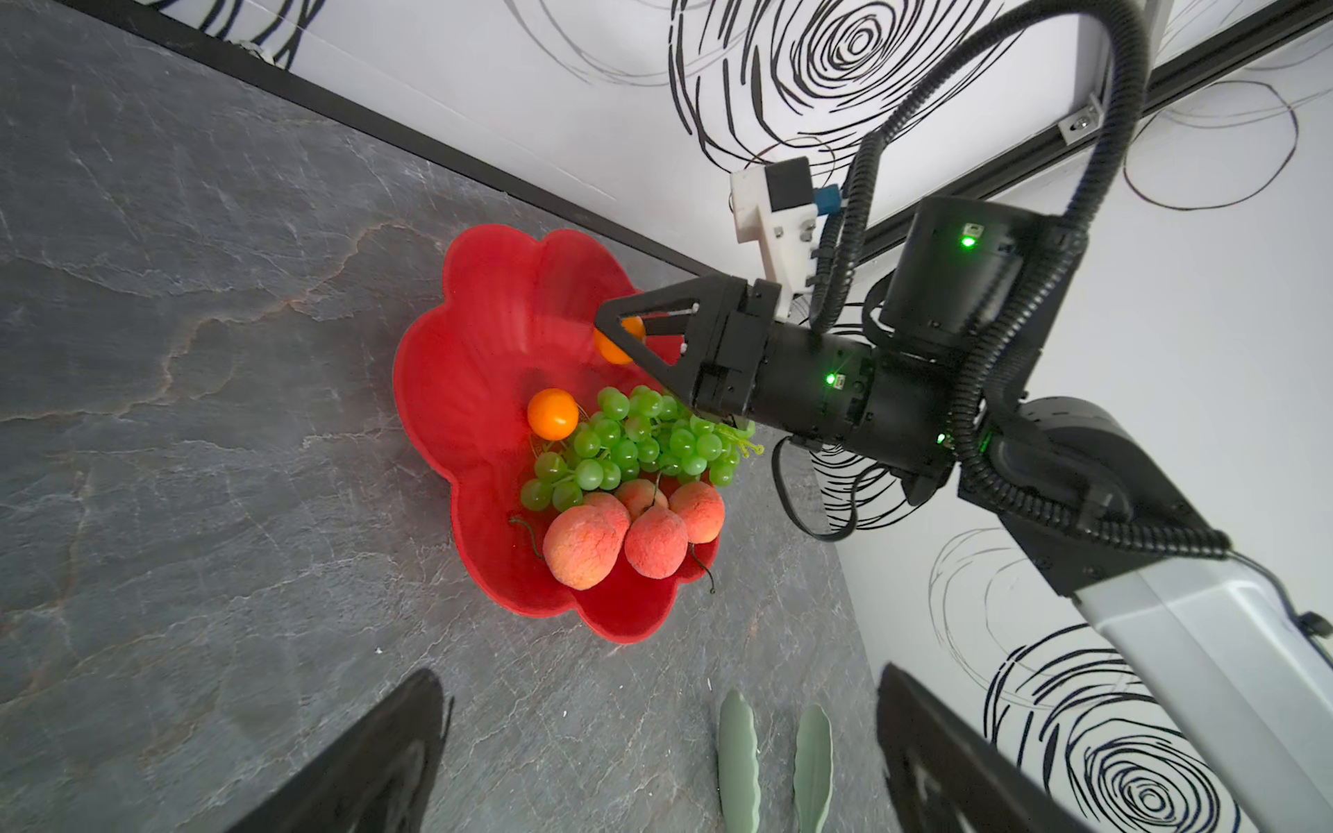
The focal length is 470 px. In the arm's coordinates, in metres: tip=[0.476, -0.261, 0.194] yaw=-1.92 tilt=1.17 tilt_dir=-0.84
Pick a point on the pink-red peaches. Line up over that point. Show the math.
Pink-red peaches: at (585, 545)
Where the gripper would land: (340, 691)
Error right in the picture ≈ 0.079 m
Error up in the picture ≈ 0.063 m
Picture right, in the arm's axes = (cos(yaw), sin(yaw)) = (cos(-1.92), sin(-1.92)) = (-0.342, -0.940)
Picture up, in the arm's axes = (-sin(yaw), cos(yaw)) = (0.940, -0.342)
Move = error right * picture right + error up * picture up = 0.079 * (-0.342, -0.940) + 0.063 * (0.940, -0.342) = (0.032, -0.096) m
Target = tip + move = (0.476, -0.261) + (0.032, -0.096) = (0.508, -0.357) m
Distance to move = sqrt(0.032^2 + (-0.096)^2) = 0.101 m
Lined up before the move (within 0.02 m)? 0.101 >= 0.02, so no
